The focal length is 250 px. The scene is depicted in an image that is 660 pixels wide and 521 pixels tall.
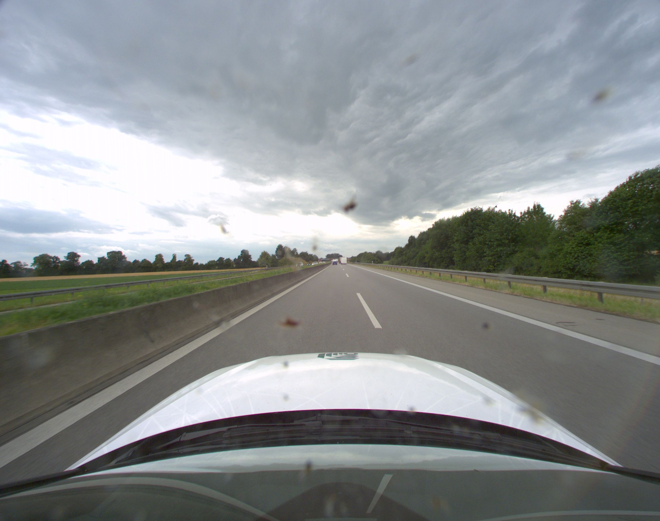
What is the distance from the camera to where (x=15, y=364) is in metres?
2.51

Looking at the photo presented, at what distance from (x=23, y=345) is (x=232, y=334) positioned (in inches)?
114

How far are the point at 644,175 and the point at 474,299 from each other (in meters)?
37.5

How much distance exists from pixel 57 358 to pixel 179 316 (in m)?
2.20

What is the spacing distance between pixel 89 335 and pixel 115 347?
17.9 inches

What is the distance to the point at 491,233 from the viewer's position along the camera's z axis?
49.3m

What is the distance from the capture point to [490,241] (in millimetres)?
50892

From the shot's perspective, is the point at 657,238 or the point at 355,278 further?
the point at 657,238

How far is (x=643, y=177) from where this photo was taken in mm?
28548

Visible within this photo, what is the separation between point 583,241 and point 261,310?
131 feet

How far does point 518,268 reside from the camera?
134 ft

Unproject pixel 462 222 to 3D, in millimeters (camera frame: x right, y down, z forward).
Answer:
(29968, -8311, 57809)

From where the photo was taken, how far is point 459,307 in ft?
24.9

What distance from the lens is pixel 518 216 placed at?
45.8m

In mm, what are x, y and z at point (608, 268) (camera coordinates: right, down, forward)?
(30469, 996, 27504)

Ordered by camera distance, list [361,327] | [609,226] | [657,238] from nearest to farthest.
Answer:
1. [361,327]
2. [657,238]
3. [609,226]

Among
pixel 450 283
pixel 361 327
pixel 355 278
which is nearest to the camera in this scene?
pixel 361 327

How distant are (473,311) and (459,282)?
340 inches

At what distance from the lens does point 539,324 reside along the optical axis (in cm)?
548

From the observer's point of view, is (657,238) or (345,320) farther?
(657,238)

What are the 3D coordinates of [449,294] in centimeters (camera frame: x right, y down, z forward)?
(476, 146, 1020)

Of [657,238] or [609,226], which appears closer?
[657,238]

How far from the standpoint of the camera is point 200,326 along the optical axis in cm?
549
